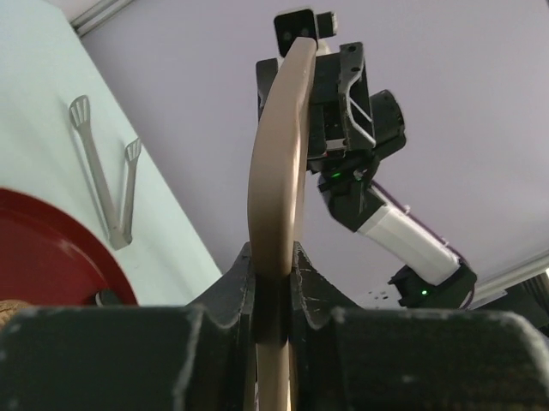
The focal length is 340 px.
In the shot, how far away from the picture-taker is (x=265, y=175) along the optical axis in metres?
0.09

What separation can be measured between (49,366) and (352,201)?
1.277 feet

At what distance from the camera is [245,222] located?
0.86 meters

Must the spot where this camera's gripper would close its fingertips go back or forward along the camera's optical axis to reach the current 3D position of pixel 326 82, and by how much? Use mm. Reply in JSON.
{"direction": "forward", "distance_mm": 151}

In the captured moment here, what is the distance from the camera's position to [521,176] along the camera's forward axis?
2.661ft

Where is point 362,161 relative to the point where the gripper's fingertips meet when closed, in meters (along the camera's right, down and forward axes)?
(0.103, -0.073, 0.248)

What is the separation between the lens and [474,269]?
86.6 cm

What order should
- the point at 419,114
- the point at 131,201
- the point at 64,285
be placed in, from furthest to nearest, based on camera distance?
the point at 419,114 > the point at 131,201 > the point at 64,285

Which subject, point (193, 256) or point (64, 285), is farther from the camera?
point (193, 256)

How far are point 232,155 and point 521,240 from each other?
0.77 m

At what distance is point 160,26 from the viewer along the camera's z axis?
0.77 meters

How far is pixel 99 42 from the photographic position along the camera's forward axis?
2.563 ft

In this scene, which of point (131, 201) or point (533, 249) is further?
point (533, 249)

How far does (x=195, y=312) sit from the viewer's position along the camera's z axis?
3.4cm

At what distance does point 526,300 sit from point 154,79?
113.8 centimetres

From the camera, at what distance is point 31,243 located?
374 mm

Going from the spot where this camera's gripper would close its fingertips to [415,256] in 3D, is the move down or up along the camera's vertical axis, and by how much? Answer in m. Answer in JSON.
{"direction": "down", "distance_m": 0.052}

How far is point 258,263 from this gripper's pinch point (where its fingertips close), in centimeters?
5.0

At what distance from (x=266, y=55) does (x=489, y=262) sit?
76.7cm

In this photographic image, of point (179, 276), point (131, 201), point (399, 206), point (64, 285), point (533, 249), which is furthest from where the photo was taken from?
point (533, 249)

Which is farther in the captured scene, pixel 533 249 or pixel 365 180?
pixel 533 249

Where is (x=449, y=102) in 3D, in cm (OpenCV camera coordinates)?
(40.3, -24.8, 77.7)

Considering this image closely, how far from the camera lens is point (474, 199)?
82.8 cm

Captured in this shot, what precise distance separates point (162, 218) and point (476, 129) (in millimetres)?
744

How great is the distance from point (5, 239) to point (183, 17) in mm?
629

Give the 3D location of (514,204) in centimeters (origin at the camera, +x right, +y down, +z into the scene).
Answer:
(59.1, -1.0, 82.8)

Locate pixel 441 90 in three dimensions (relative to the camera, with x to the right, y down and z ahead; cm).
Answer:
(38.0, -27.4, 77.1)
